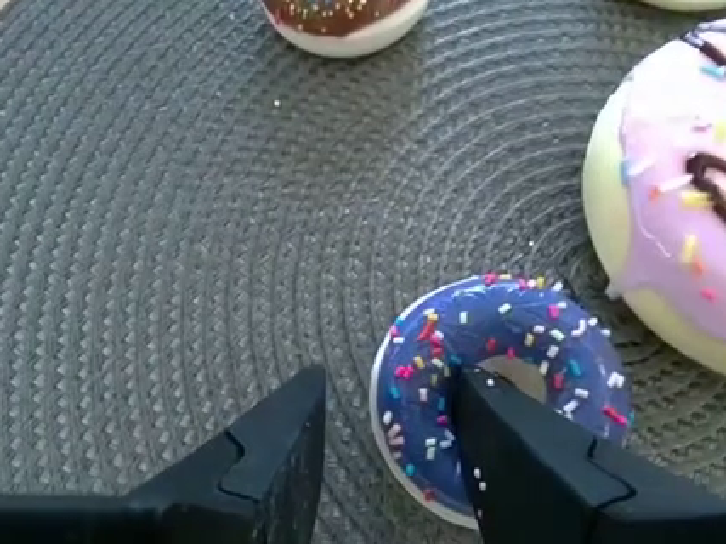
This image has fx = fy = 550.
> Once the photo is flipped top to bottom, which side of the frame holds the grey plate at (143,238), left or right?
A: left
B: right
A
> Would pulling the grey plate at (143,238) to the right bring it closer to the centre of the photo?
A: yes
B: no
A
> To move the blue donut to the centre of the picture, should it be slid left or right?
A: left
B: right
A
